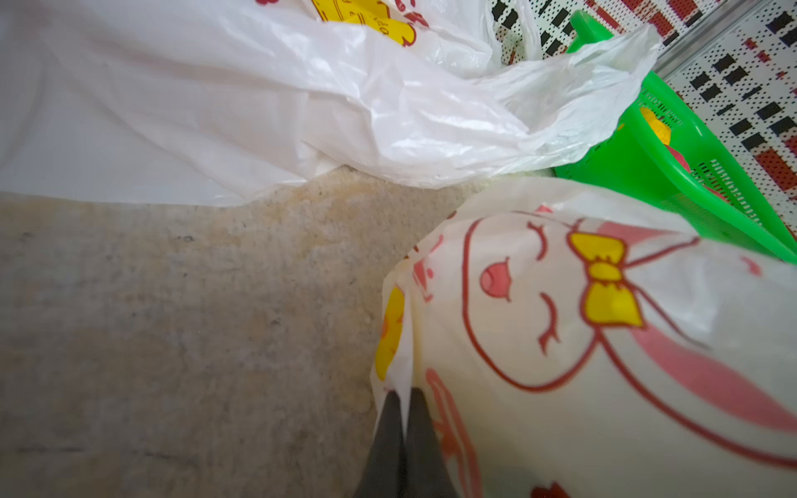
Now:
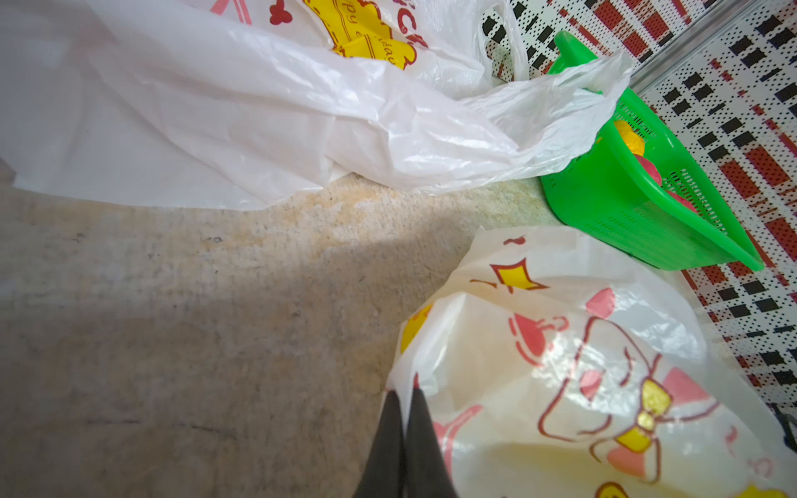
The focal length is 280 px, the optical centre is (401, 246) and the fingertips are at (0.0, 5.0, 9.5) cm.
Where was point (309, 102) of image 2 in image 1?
[271, 74]
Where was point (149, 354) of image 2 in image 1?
[100, 369]
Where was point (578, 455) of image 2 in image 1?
out of view
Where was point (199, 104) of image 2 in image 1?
[159, 85]
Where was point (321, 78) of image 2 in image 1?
[283, 43]
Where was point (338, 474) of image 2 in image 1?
out of view
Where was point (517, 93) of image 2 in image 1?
[528, 73]
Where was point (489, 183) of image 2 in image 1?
[497, 175]
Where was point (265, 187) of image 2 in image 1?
[241, 180]
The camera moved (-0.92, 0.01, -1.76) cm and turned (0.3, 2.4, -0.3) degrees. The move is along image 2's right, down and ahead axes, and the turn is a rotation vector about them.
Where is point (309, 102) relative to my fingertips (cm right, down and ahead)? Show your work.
Match in image 1: (271, 74)
Lens distortion: small
Without the rotation = (271, 74) rotated by (-0.3, -2.4, 0.3) degrees = (258, 72)
Parallax in x = 258 - 309 = -51 px
Pixels from centre = 258 - 401 = -143 px
Depth = (focal length * move right - pixels from centre * move ahead) / parallax = (280 * (-0.92) - (-143) * (-1.76)) / (-51) = (-257.6 - 251.68) / (-51) = -509.28 / (-51) = 10.0 cm
Right of the camera ≈ -3.3 cm
Down from the camera ≈ -4.8 cm
Offset = (right, down, depth) - fingertips = (-3.3, -4.8, 10.0) - (0.0, 5.0, 9.5) = (-3.3, -9.8, 0.5) cm
Would the fingertips close on that exact spot? no
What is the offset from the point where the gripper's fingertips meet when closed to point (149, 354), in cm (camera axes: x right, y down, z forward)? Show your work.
Match in image 1: (100, 369)
Lens distortion: small
Without the rotation = (100, 369) rotated by (-0.3, -2.4, 0.3) degrees = (72, 375)
Parallax in x = 72 - 149 = -77 px
Pixels from centre = 72 - 401 = -329 px
Depth = (focal length * move right - pixels from centre * move ahead) / parallax = (280 * (-0.92) - (-329) * (-1.76)) / (-77) = (-257.6 - 579.04) / (-77) = -836.64 / (-77) = 10.9 cm
Right of the camera ≈ -9.9 cm
Down from the camera ≈ 4.0 cm
Offset = (right, down, depth) - fingertips = (-9.9, 4.0, 10.9) - (0.0, 5.0, 9.5) = (-9.9, -1.0, 1.4) cm
Would the fingertips close on that exact spot? no
